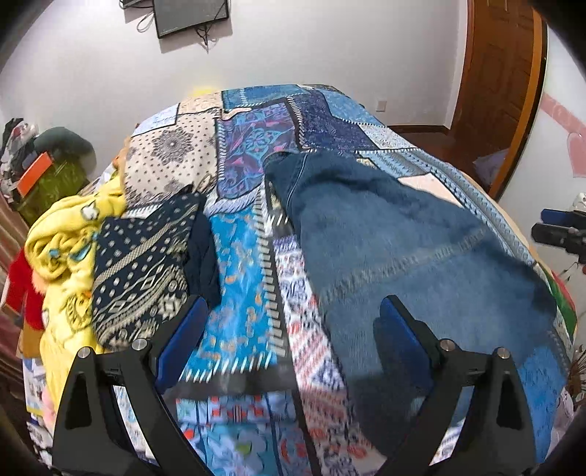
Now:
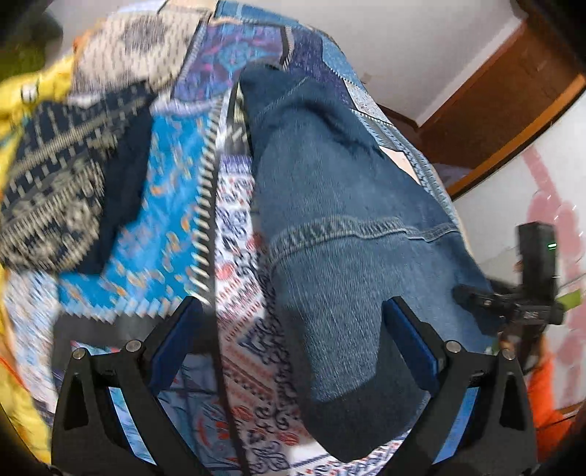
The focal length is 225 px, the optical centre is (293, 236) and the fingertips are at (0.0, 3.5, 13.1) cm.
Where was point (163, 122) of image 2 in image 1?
[219, 220]
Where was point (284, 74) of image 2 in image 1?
[294, 159]
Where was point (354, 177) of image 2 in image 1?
[376, 225]
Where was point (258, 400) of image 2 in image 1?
[330, 421]
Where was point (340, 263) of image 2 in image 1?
[366, 305]
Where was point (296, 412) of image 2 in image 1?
[360, 426]
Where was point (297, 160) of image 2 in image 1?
[323, 229]
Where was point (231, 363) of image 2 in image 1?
[307, 395]
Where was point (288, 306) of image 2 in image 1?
[336, 345]
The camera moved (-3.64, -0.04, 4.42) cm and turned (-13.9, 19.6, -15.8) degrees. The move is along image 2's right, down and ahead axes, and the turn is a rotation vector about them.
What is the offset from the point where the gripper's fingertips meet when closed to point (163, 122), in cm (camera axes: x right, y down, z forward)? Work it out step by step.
In image 1: (219, 220)
Lens distortion: too large to triangulate
Depth by eye ~ 22.5 cm
Right of the camera ~ -16.5 cm
Down from the camera ~ -14.5 cm
Offset = (right, down, depth) - fingertips = (-16.5, -14.5, 22.5) - (0.0, 3.5, 13.1) = (-16.5, -18.0, 9.4) cm
Between the fingers? no
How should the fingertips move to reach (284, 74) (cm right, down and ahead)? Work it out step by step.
In image 1: (294, 159)
Lens distortion: too large to triangulate
Depth by eye ~ 17.5 cm
Right of the camera ~ -0.9 cm
Down from the camera ~ -15.6 cm
Offset = (right, down, depth) - fingertips = (-0.9, -15.6, 17.5) - (0.0, 3.5, 13.1) = (-0.9, -19.1, 4.4) cm
Between the fingers? no
